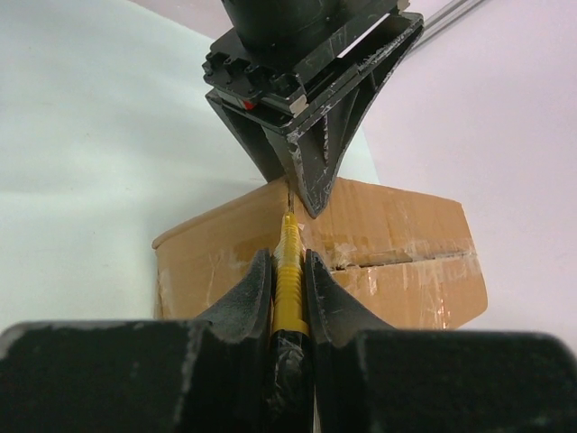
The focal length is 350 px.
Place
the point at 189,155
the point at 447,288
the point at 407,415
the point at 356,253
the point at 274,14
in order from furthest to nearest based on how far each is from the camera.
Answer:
the point at 189,155, the point at 447,288, the point at 356,253, the point at 274,14, the point at 407,415

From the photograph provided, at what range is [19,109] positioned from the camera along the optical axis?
1.046 feet

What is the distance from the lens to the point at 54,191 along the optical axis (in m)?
0.316

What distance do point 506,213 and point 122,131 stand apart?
24.73 inches

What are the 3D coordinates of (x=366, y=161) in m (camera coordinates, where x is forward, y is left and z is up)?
(0.765, -0.160, 0.125)

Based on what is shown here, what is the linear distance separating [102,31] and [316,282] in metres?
0.448

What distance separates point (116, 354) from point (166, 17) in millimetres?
567

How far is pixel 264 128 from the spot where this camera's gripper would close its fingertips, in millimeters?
73

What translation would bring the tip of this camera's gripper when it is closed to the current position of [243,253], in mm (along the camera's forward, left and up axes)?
(83, 31, -6)

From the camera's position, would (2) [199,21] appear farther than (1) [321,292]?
Yes

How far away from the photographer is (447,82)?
2.310ft

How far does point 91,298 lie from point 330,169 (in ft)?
0.790

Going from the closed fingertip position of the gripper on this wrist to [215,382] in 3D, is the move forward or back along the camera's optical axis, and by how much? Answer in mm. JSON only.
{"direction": "back", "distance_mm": 103}

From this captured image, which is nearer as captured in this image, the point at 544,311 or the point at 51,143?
the point at 51,143

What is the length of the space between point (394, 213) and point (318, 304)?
9.10 inches

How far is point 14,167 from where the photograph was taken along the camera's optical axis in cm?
30.0

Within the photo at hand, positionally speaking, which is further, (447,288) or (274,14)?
(447,288)

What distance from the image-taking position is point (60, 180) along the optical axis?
32.3 centimetres

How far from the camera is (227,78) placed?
0.184 m

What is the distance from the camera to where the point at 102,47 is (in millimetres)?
400

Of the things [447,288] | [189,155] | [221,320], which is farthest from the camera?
[189,155]

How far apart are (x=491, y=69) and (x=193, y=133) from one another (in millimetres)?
563

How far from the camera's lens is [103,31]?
40.8 cm

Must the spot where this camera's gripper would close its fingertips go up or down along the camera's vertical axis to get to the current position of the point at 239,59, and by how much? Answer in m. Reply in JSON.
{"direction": "up", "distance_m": 0.095}

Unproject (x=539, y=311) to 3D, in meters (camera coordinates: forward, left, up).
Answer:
(0.594, -0.421, -0.159)

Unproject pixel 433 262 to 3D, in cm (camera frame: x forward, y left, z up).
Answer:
(32.0, -12.8, -3.9)

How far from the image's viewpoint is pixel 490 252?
64.6 centimetres
